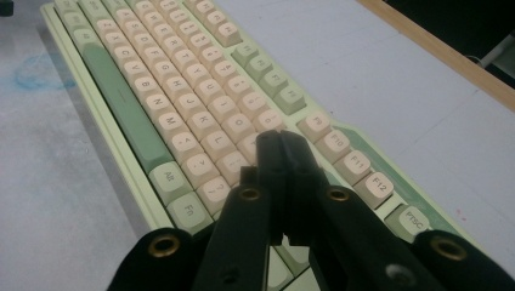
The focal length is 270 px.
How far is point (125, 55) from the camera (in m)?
0.198
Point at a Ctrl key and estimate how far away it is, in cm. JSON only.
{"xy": [192, 218], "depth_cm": 14.0}
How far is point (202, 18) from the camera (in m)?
0.236
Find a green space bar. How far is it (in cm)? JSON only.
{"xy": [152, 154], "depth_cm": 15.7}
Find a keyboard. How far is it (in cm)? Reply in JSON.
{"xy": [186, 89], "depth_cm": 18.9}
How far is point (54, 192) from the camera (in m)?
0.162
